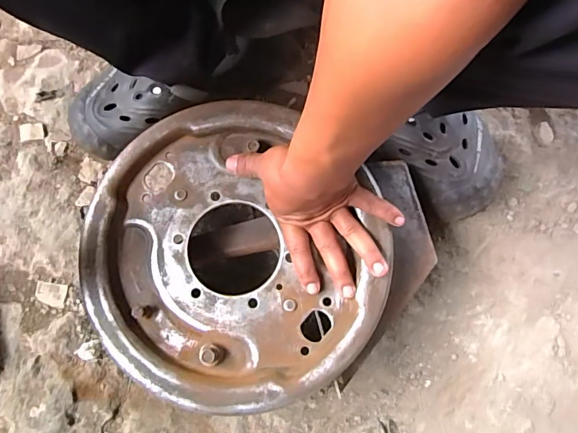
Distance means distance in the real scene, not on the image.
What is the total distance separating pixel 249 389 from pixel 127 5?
36.6 cm

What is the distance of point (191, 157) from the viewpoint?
1.510 feet

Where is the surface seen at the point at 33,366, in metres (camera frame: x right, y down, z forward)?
(-0.289, 0.169, 0.500)

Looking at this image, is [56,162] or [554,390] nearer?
[554,390]

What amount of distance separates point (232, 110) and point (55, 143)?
0.263 meters

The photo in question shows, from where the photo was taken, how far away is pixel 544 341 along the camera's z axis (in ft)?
1.685

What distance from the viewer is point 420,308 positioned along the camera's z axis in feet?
1.724

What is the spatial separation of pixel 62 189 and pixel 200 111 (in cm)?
22.4

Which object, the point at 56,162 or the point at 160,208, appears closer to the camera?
the point at 160,208

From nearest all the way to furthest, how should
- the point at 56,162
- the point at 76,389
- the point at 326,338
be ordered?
1. the point at 326,338
2. the point at 76,389
3. the point at 56,162

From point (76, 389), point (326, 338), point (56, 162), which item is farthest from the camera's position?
point (56, 162)

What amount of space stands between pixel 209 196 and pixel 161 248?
0.232ft

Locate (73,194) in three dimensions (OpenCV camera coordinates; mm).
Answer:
(-266, -27, 546)

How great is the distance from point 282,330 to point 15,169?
39.6 cm

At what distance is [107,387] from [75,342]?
6.4 centimetres

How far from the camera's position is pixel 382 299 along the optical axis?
418 millimetres

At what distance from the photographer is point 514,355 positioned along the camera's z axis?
512 mm

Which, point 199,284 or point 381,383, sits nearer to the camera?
point 199,284

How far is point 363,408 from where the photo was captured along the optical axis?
49.4 centimetres

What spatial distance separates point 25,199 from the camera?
537 mm

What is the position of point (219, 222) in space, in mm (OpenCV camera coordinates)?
(-84, 8, 537)

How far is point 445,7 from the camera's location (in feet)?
0.570

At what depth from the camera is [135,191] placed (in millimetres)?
456
